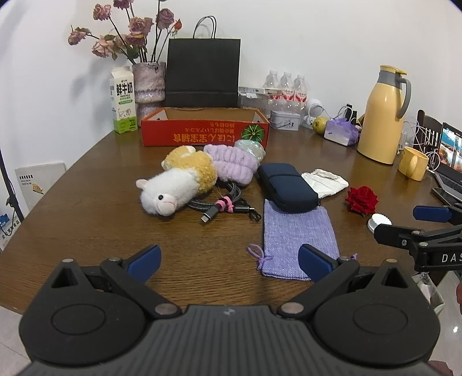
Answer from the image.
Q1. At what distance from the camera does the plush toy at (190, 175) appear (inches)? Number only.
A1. 11.1

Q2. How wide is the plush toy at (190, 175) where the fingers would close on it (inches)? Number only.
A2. 4.5

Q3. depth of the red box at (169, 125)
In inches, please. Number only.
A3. 19.7

